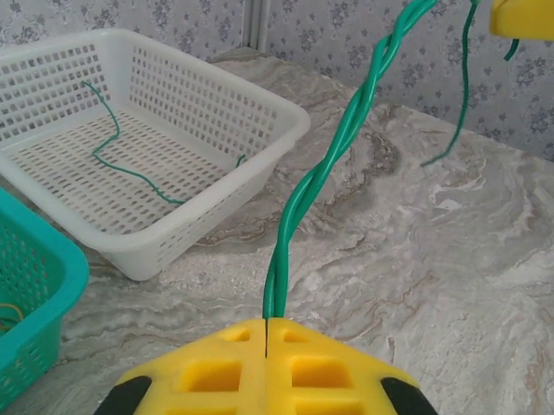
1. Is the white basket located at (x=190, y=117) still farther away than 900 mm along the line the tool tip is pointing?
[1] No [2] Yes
1
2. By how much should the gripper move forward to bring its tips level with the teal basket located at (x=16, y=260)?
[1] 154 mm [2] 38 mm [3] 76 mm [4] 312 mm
1
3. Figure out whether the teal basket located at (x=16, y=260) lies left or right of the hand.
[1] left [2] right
1
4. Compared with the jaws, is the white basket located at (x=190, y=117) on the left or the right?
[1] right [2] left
2
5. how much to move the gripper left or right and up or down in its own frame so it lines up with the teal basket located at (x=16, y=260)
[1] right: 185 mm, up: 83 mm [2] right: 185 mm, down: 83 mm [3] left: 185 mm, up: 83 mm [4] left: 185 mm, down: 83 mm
4
